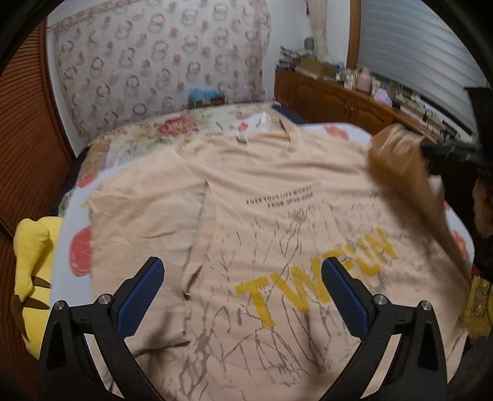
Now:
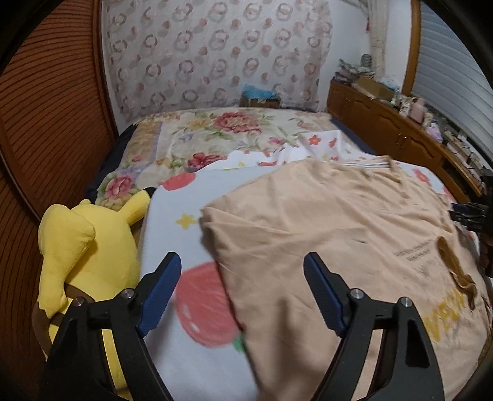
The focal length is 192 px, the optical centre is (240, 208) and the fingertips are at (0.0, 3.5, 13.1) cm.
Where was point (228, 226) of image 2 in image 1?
[94, 198]
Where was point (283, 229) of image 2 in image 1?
[130, 195]
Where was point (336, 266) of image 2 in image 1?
[159, 215]
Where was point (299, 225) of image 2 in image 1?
[147, 190]
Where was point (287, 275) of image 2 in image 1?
[122, 224]
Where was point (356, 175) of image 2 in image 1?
[225, 142]
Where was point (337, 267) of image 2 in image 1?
[161, 216]
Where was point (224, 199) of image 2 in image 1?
[102, 183]
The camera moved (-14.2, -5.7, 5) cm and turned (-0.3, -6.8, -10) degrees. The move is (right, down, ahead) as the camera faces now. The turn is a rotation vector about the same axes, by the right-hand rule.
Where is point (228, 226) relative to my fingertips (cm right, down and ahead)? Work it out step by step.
In image 1: (94, 198)
Lens distortion: too large to triangulate
Depth by eye ≈ 16.1 cm
Right of the camera = (x − centre x) × depth / focal length = (228 − 240) × 16.1 / 192 = -1.0 cm
Down from the camera = (y − centre y) × depth / focal length = (226 − 208) × 16.1 / 192 = 1.5 cm
From the fingertips = (right, down, depth) − fingertips = (-1.0, 1.5, 16.1) − (0.0, 3.5, 13.1) = (-1.0, -2.0, 3.0) cm
Is that point where the fingertips would close? no
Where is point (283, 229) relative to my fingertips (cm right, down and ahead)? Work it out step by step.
In image 1: (130, 195)
Lens distortion: too large to triangulate
Depth by eye ≈ 17.0 cm
Right of the camera ≈ 3.9 cm
Down from the camera ≈ 2.0 cm
From the fingertips = (right, down, depth) − fingertips = (3.9, 2.0, 17.0) − (0.0, 3.5, 13.1) = (3.9, -1.5, 3.9) cm
Is that point where the fingertips would close? no
